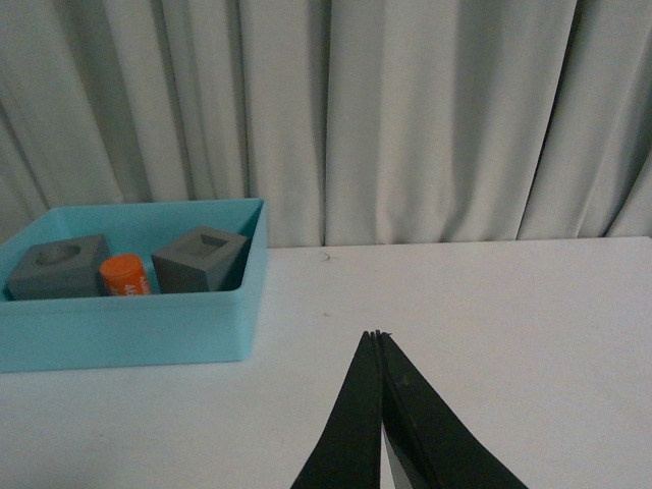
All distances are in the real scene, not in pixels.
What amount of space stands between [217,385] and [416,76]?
455mm

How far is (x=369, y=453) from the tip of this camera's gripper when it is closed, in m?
0.04

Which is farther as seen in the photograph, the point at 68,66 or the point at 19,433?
the point at 68,66

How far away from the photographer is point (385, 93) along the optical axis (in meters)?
0.53

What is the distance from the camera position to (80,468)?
354mm

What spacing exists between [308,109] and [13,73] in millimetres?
375

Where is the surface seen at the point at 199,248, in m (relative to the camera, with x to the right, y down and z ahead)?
(-0.170, -0.002, 0.538)

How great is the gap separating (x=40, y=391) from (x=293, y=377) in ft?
0.88

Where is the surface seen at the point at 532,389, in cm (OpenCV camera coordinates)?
(21.4, 14.6, 41.9)

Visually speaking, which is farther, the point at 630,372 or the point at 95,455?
the point at 630,372

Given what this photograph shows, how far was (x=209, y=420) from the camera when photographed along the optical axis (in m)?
0.39

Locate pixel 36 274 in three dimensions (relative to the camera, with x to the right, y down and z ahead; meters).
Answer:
(-0.341, 0.029, 0.470)

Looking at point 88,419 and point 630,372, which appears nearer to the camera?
point 88,419

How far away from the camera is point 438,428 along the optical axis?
67 millimetres

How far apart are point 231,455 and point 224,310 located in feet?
0.44

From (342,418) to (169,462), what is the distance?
359mm

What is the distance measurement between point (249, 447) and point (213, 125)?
0.41m

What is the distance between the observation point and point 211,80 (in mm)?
524

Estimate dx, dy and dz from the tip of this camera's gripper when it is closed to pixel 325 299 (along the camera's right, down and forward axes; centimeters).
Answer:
(-1.0, 4.5, 45.7)

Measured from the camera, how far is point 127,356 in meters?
0.44

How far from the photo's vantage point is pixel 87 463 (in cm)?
35.8

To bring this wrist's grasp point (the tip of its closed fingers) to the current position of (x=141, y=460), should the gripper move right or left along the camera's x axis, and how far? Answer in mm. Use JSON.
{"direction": "left", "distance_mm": 174}

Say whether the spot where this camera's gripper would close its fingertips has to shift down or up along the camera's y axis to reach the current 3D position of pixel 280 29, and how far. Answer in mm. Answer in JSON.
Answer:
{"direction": "up", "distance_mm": 296}

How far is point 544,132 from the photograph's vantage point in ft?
1.86

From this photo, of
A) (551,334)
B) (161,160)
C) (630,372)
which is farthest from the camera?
(161,160)

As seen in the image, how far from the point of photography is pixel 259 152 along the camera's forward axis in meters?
0.58

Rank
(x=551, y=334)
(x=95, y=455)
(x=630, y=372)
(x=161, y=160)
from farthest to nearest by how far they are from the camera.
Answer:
1. (x=161, y=160)
2. (x=551, y=334)
3. (x=630, y=372)
4. (x=95, y=455)
